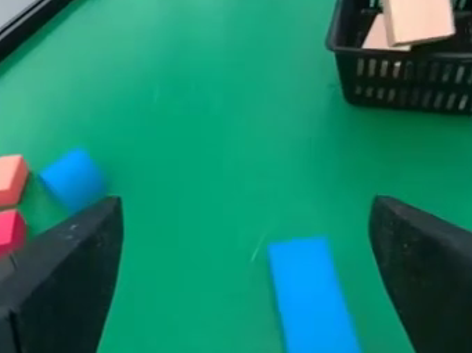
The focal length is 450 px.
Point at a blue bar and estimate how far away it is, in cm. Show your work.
Position in the image: (312, 306)
Edge pixels: (279, 313), (346, 300)
Apparent span = sqrt((346 - 279)^2 + (313 - 300)^2) = 68 px
Real span: about 3.0 cm
Distance from the camera = focal length * real span / apparent span = 450 * 3.0 / 68 = 19.9 cm
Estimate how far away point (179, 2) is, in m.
0.459
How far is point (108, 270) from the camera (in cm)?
9.5
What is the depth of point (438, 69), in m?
0.259
